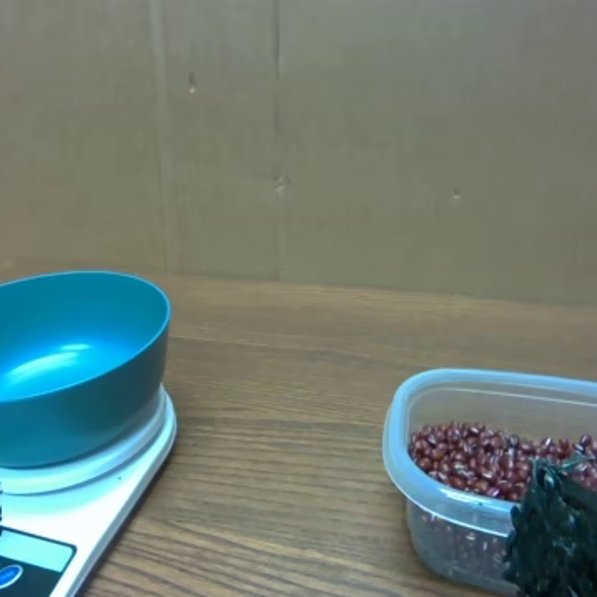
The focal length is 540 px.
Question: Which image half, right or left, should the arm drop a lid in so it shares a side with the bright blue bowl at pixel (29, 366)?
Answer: left

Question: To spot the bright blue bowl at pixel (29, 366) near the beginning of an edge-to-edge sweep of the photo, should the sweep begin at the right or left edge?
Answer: left

